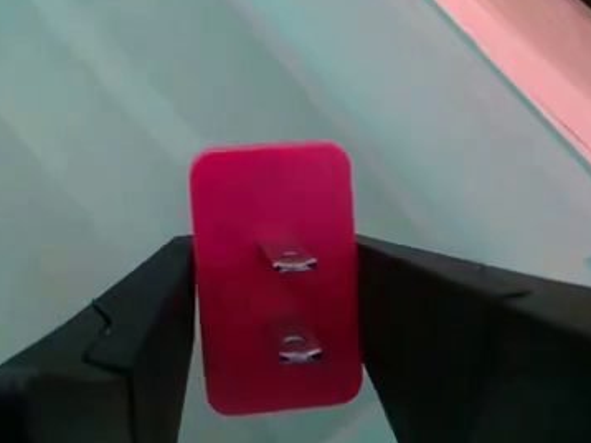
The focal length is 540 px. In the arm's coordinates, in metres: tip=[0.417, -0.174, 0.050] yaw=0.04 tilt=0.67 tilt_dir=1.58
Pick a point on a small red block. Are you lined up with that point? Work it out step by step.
Small red block: at (273, 271)
Where the gripper would land if lowered straight down: (277, 262)
Gap right in the picture ~ -0.003 m
Gap up in the picture ~ -0.004 m
Picture right, in the arm's axes = (cos(yaw), sin(yaw)) = (cos(0.04), sin(0.04)) = (0.999, 0.040)
Picture up, in the arm's axes = (-sin(yaw), cos(yaw)) = (-0.040, 0.999)
Move = gap right * picture right + gap up * picture up = -0.003 * (0.999, 0.040) + (-0.004) * (-0.040, 0.999) = (-0.003, -0.004) m
New position = tip + move = (0.417, -0.174) + (-0.003, -0.004) = (0.414, -0.178) m
Length of the move = sqrt((-0.003)**2 + (-0.004)**2) = 0.005 m
Lined up (within 0.02 m)? 0.005 < 0.02, so yes
